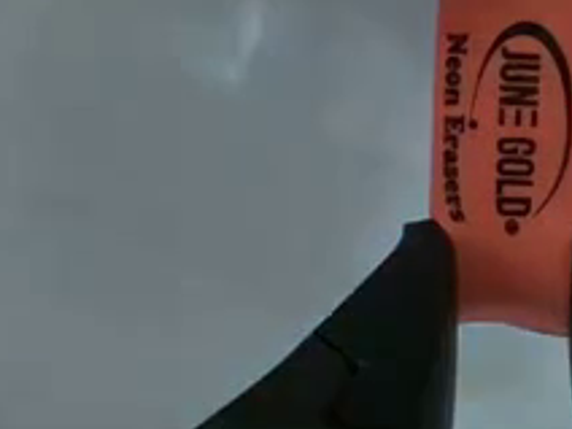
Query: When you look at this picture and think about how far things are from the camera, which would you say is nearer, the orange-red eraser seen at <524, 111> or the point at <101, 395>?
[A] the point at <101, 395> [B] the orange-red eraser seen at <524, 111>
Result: B
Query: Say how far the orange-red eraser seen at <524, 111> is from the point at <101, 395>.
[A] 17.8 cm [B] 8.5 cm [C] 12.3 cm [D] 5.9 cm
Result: C
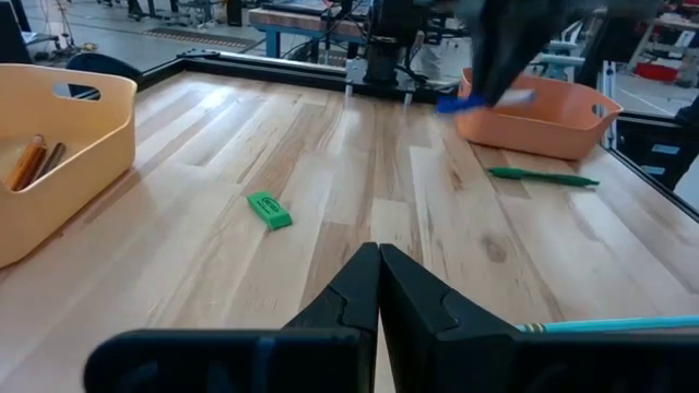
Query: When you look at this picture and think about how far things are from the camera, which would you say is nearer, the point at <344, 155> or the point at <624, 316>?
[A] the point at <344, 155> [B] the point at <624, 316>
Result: B
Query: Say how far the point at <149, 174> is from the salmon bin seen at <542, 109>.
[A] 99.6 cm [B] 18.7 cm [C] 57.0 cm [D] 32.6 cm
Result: C
